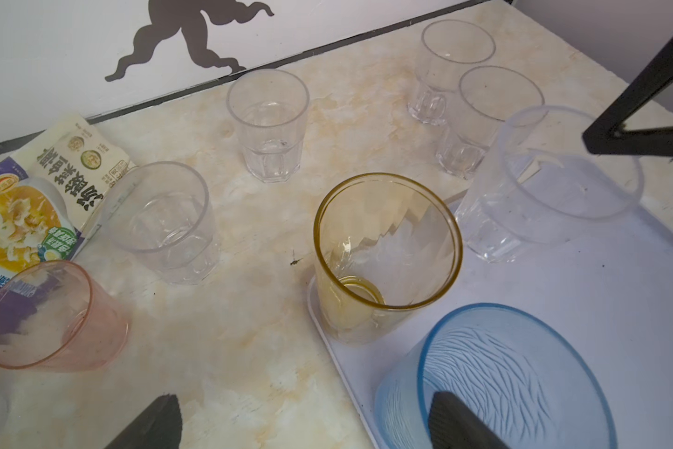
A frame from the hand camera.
how far forward along the gripper's axis is the snack bag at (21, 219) relative to the finger tips
In cm, please.
24.3
how far is the tray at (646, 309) in front of gripper along the direction its pointing
In cm, please.
17.1
Which way must you shift to be aligned with the tray: left or right?
right
